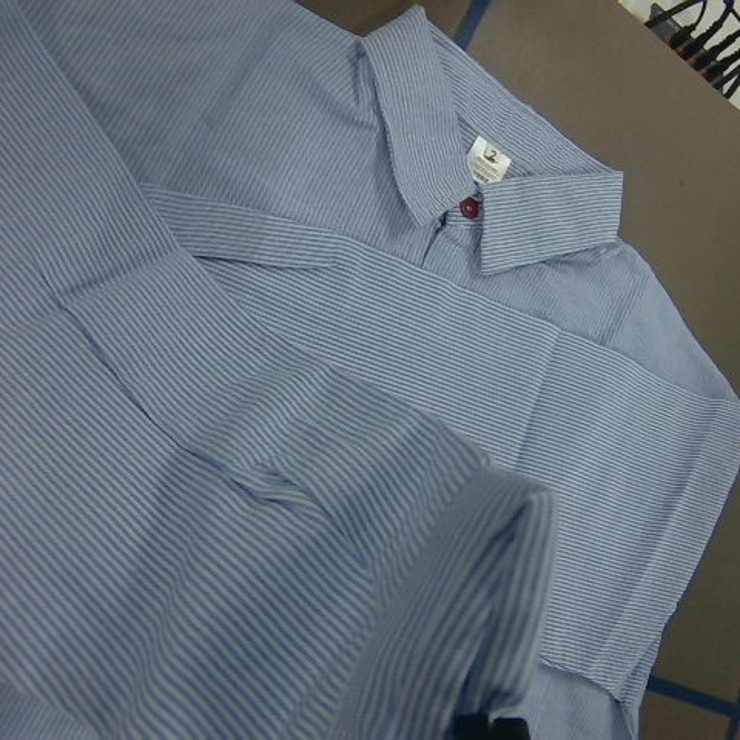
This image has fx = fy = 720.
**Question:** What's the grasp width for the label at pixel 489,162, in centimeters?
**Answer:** 2.4 cm

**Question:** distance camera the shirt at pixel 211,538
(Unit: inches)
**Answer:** 10.3 in

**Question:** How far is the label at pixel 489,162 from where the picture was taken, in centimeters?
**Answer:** 42.5 cm

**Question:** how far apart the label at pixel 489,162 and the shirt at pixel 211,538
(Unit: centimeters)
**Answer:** 27.1 cm

